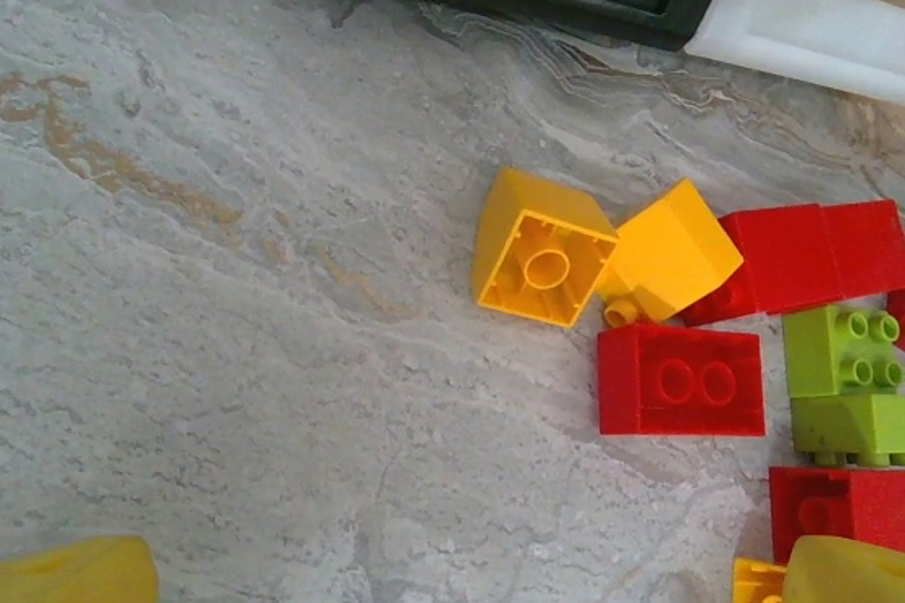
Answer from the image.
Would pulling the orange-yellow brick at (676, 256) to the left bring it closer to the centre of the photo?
yes

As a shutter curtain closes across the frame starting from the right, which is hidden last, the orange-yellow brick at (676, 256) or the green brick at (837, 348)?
the orange-yellow brick

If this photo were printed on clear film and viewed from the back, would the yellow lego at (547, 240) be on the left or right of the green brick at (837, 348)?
right

